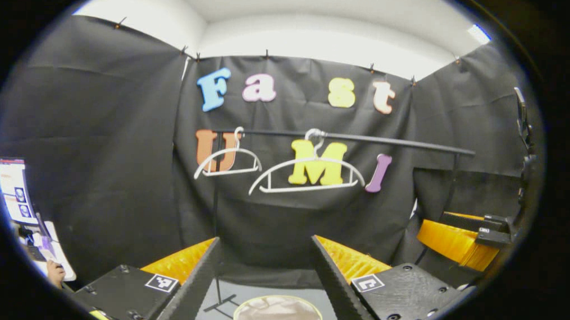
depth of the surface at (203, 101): 104.8 cm
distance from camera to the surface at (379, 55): 130.3 cm
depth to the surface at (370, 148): 99.8 cm
